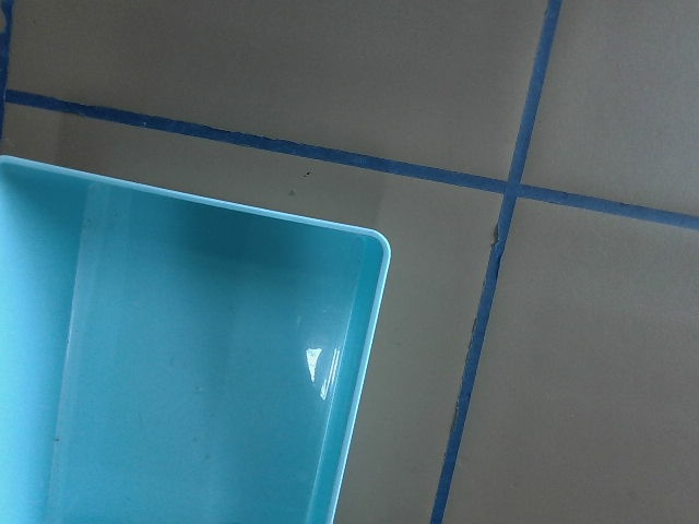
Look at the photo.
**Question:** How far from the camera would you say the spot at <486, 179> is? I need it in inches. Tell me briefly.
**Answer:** I'd estimate 15.7 in.

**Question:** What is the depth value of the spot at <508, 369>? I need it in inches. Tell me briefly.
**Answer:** About 16.5 in from the camera.

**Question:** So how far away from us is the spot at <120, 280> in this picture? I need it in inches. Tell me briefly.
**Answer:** Depth: 16.0 in.

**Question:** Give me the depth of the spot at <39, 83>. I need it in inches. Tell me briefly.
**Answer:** It's roughly 15.3 in from the lens.

